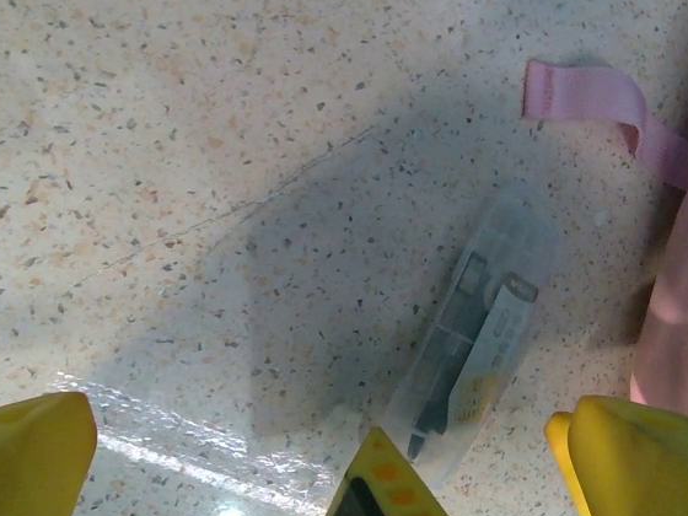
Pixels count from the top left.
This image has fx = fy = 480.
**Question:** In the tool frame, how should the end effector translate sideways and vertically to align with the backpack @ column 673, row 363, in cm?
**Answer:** 17.7 cm right, 9.2 cm down

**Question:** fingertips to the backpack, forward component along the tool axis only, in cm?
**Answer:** 12.5 cm

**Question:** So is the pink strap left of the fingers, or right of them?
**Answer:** right

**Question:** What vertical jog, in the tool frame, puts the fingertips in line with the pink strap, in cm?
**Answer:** 3.5 cm up

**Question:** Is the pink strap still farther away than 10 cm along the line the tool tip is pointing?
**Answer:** yes

